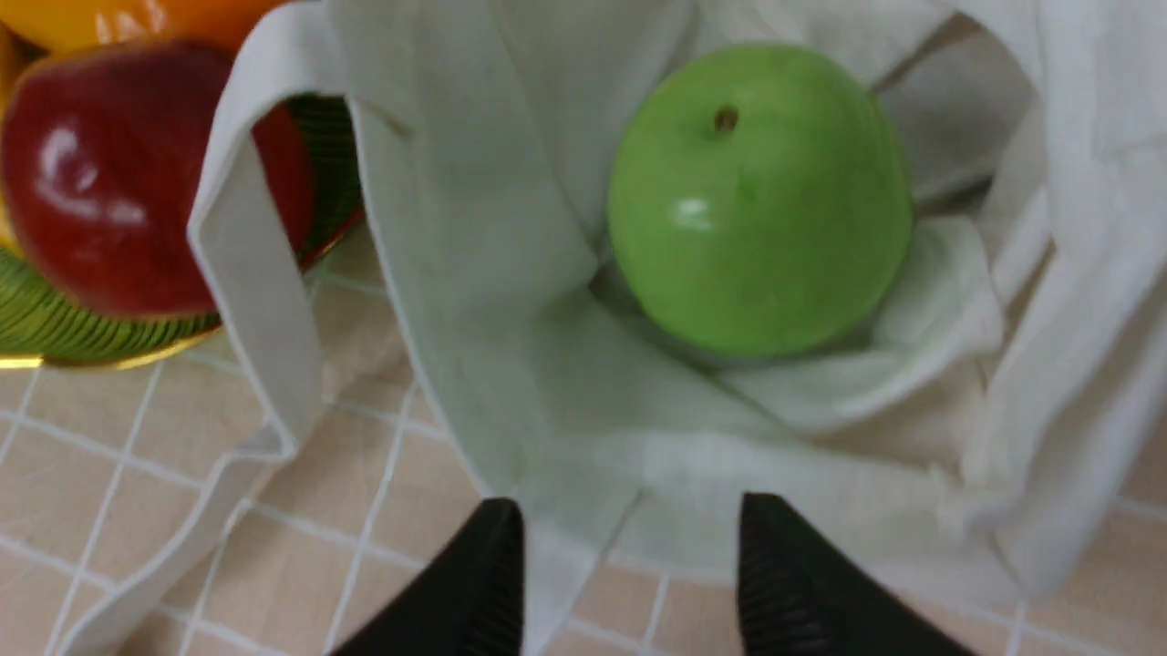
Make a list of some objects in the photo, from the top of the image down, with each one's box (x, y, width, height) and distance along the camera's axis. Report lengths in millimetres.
white fabric bag: [64, 0, 1103, 656]; 180 mm
red apple: [0, 42, 315, 275]; 208 mm
green apple: [608, 44, 306, 313]; 194 mm
green bowl: [0, 96, 363, 273]; 283 mm

